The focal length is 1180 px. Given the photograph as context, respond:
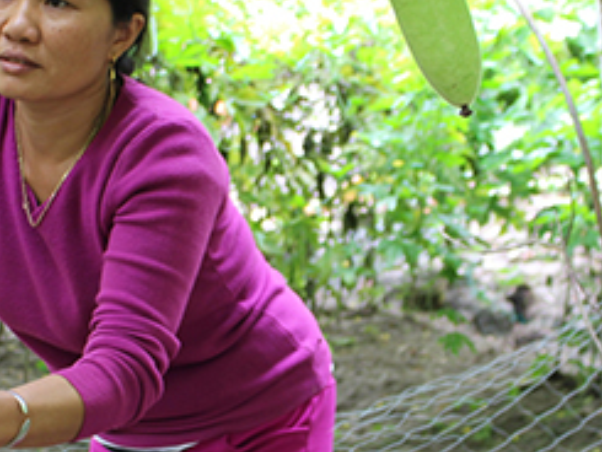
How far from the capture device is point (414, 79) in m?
4.08

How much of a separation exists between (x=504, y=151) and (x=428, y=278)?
92cm

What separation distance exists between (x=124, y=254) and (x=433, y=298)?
3613 millimetres

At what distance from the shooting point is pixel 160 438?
1.71 metres

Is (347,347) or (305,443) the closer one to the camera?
(305,443)

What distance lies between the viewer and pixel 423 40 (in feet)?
2.23

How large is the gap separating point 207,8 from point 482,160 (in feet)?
3.77

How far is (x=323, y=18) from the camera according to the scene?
14.2 ft

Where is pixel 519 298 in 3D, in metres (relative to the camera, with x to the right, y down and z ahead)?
(0.93, 0.31, 5.11)

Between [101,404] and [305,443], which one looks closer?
[101,404]

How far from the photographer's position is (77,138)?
5.16 feet

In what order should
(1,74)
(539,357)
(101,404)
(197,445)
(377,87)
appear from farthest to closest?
(377,87)
(539,357)
(197,445)
(1,74)
(101,404)

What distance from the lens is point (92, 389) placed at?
3.89ft

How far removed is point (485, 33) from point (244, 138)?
3.26ft

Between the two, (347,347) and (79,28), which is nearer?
(79,28)

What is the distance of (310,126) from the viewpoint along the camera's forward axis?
175 inches

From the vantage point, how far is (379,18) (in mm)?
4655

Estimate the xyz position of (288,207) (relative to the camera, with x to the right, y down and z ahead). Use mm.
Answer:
(-46, -66, 4236)

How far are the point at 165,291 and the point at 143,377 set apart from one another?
127 millimetres

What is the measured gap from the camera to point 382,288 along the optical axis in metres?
4.90

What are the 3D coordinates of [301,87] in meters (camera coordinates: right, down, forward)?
(0.00, -0.51, 4.38)

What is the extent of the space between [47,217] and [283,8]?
2.84 metres

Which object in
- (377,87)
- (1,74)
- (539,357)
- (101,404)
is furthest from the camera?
(377,87)
